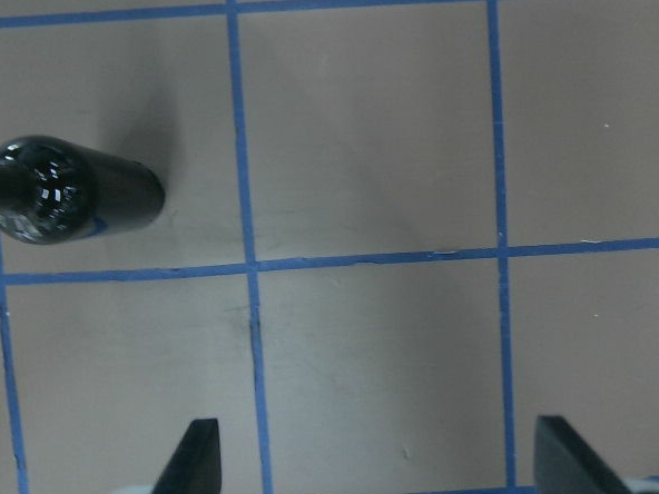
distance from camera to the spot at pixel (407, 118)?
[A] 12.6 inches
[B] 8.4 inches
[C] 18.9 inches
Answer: [C]
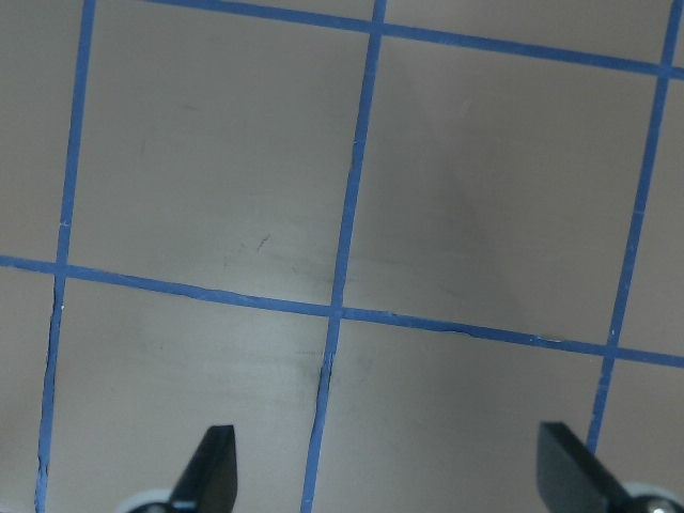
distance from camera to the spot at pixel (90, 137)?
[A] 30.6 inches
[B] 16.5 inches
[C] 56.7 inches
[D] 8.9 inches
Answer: [B]
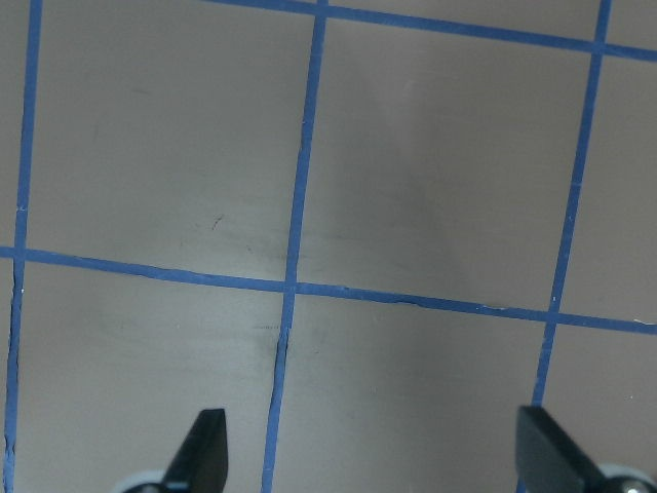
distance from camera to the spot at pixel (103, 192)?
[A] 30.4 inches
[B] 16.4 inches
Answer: [B]
